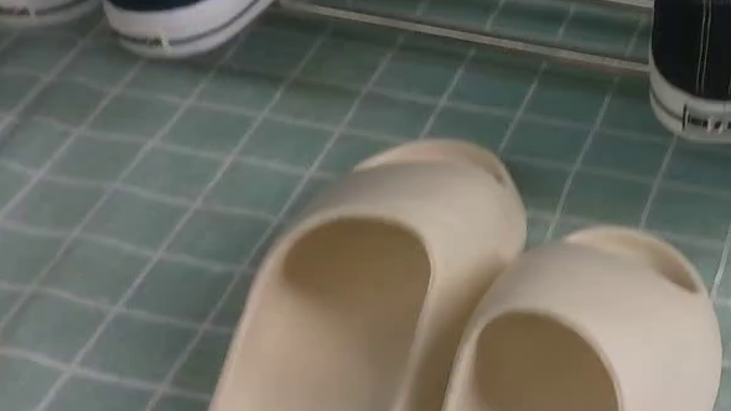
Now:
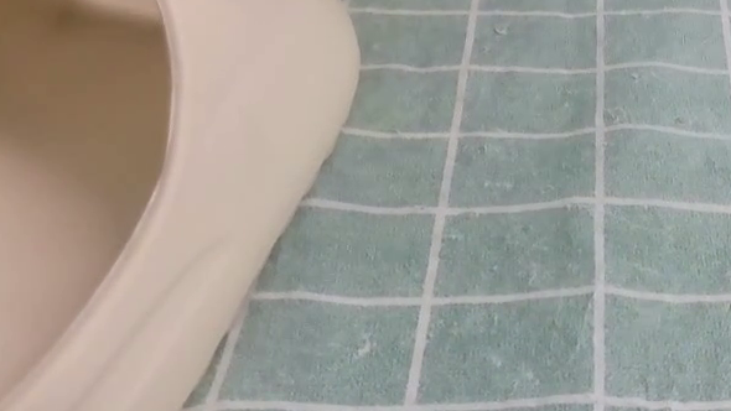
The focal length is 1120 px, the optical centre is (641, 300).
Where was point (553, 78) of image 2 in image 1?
out of view
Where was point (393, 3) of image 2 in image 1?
out of view
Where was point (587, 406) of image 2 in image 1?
out of view
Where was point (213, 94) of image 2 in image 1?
out of view
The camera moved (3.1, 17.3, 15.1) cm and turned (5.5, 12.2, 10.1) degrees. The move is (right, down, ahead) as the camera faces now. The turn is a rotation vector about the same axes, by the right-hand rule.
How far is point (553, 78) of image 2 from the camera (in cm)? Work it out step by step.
In image 1: out of view, so can't triangulate
Estimated depth ~ 40.2 cm
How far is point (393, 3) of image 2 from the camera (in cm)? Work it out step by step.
In image 1: out of view, so can't triangulate
Estimated depth ~ 43.8 cm
